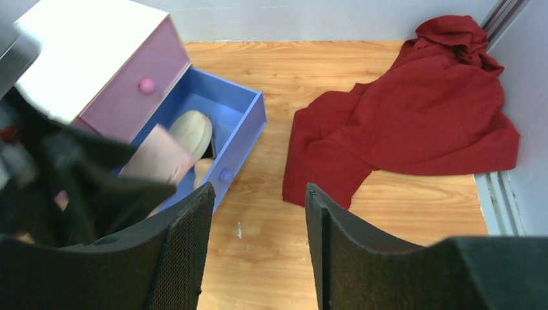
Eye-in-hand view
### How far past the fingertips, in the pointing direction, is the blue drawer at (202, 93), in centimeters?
27.7 cm.

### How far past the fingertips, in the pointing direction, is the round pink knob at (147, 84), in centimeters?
18.6 cm.

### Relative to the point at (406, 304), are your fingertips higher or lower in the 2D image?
Higher.

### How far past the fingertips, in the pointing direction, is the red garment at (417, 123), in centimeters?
27.3 cm.

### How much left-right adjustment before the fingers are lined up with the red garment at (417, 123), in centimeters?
26.1 cm right.

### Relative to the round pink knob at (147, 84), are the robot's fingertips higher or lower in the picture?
Lower.

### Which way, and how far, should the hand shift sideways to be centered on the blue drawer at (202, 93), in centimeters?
10.5 cm left.

